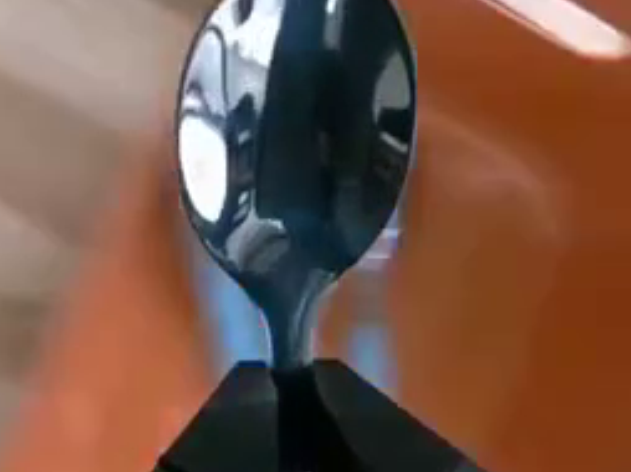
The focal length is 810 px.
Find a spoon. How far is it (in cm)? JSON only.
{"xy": [294, 98], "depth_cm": 10.6}
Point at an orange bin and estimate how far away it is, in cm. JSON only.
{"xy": [592, 286], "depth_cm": 22.7}
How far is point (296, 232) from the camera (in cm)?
10.6
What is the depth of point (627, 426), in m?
0.193
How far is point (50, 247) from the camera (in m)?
0.227
